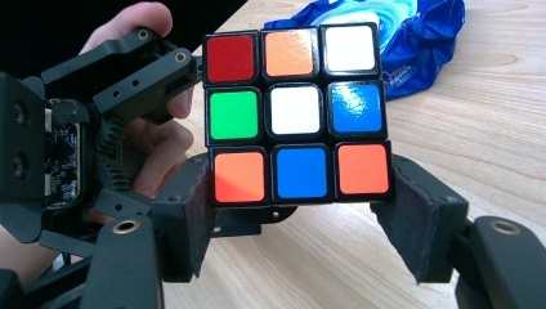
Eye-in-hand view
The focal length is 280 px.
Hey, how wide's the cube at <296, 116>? To fit around the cube at <296, 116>, the fingers should spread 5.3 centimeters.
